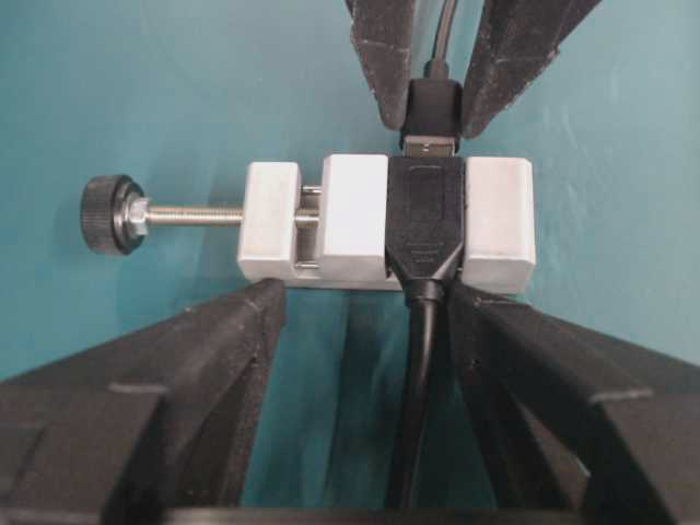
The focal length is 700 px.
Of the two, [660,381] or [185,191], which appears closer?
[660,381]

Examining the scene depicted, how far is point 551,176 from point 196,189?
95 millimetres

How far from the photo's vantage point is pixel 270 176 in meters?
0.17

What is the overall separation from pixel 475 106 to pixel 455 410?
0.226ft

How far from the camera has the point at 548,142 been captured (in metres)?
0.19

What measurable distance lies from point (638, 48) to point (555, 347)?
5.20 inches

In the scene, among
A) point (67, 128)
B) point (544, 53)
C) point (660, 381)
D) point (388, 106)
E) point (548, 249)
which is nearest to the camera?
point (660, 381)

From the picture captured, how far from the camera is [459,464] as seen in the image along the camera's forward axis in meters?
0.16

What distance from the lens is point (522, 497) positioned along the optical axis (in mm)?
123

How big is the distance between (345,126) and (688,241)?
0.309ft

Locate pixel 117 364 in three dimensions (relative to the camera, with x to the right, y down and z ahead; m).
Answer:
(-0.028, 0.014, 0.089)

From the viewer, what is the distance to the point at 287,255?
0.16m

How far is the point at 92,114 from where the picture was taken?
202 mm

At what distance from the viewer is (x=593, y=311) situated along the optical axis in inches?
6.64

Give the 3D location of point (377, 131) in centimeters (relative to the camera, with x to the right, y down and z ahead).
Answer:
(1.1, -3.5, 19.3)

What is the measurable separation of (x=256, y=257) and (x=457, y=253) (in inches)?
1.76

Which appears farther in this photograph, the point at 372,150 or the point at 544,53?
the point at 372,150

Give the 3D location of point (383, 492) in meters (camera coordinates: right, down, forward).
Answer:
(0.010, 0.052, 0.156)

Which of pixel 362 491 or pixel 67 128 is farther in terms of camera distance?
pixel 67 128

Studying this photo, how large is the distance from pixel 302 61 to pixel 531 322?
11.9 centimetres

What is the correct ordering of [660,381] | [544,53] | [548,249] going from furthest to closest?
[548,249]
[544,53]
[660,381]

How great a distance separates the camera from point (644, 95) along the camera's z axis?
191 millimetres

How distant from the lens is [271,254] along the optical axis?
6.18 inches
